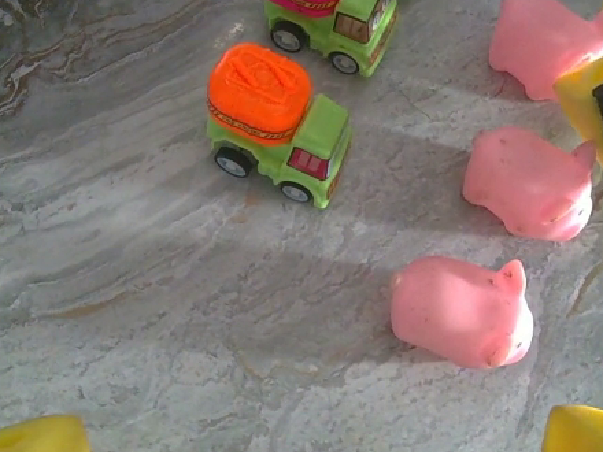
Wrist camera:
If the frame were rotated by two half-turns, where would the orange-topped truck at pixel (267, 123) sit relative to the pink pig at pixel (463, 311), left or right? left
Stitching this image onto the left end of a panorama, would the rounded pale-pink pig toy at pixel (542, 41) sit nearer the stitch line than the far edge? yes
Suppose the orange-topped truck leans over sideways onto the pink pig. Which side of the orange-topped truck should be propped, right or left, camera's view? right
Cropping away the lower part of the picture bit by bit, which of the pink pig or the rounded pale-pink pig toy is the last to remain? the rounded pale-pink pig toy
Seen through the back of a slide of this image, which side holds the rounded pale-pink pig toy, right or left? left
